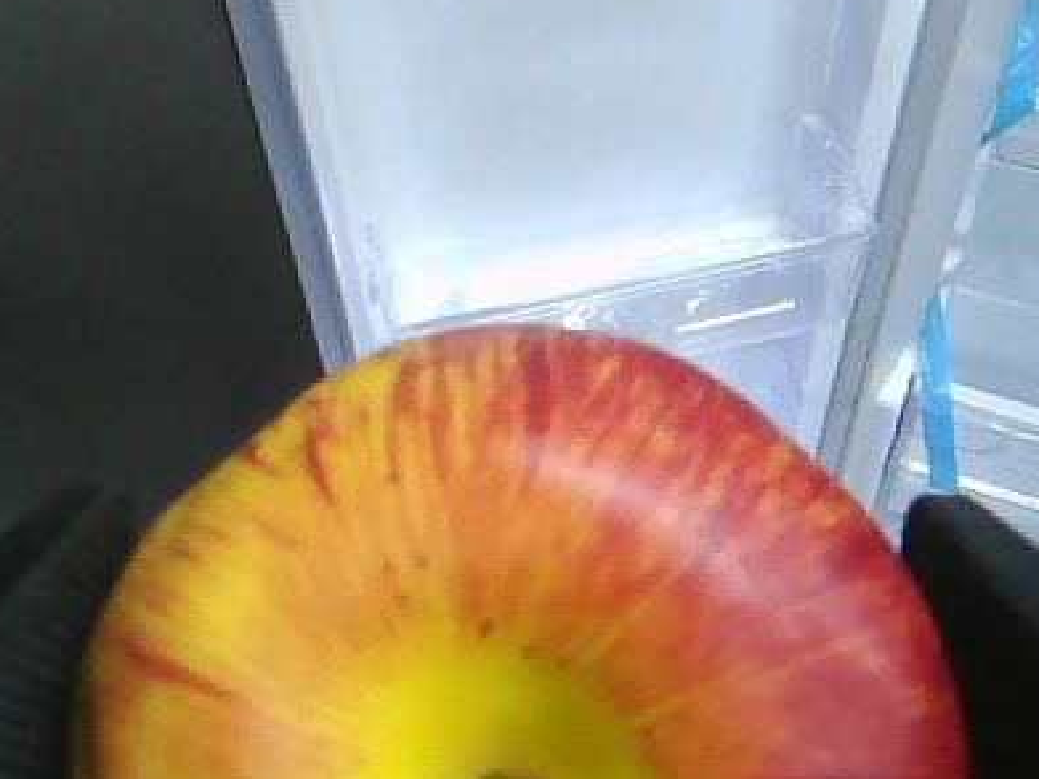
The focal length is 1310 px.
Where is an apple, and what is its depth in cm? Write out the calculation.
Location: (532, 567)
Opposite edges: (96, 631), (936, 631)
Size in the image = 936 - 96 = 840 px
Physical size ~ 6.2 cm
Distance from the camera = focal length * physical size / size in the image = 1310 * 6.2 / 840 = 9.7 cm
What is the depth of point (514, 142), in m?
0.705
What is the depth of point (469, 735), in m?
0.093
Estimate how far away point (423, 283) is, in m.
0.734
